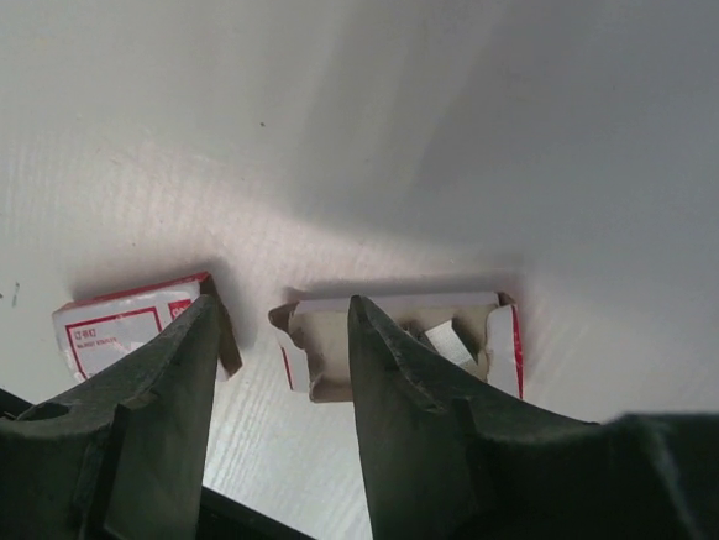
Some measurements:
Question: is the pale tray located at x=319, y=355 left of the jaws
Return a boolean.
Answer: false

Question: What is the depth gap between the gripper fingertips and the pale tray located at x=319, y=355, along the approach direction only? In inches, please. Reply in plain English.
Answer: 0.3 in.

Question: is the red-label sleeve located at x=119, y=324 on the gripper's right side
Return a boolean.
Answer: false

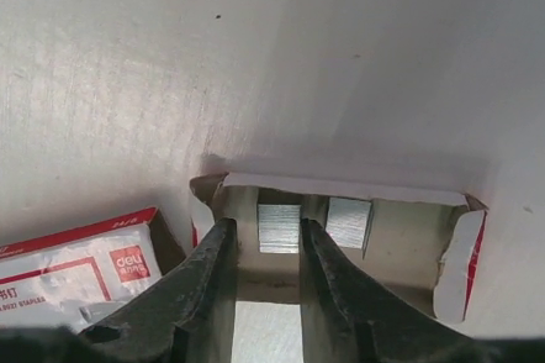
Question: is the cardboard tray located at x=412, y=241 left of the jaws
Return a boolean.
Answer: false

